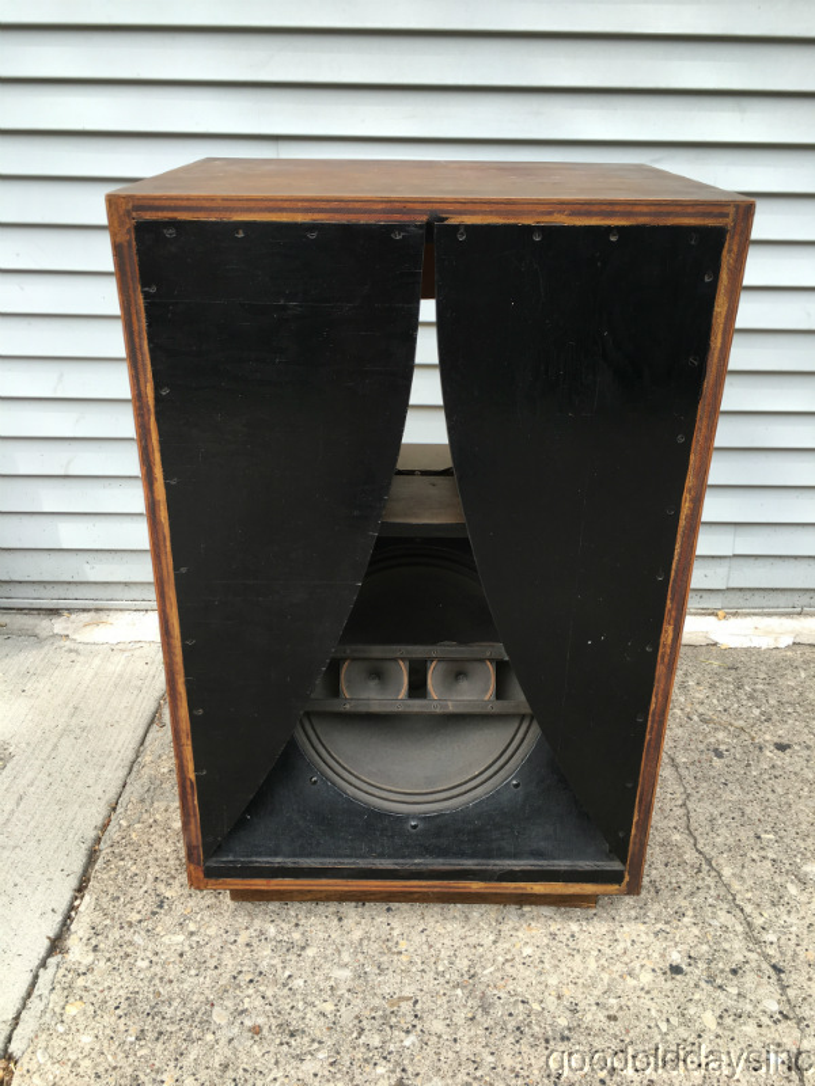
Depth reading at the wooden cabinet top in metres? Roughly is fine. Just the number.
1.5
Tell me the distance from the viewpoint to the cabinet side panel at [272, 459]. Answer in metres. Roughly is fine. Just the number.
1.4
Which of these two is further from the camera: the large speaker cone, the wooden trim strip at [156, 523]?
large speaker cone
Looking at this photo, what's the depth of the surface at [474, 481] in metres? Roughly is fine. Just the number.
1.4
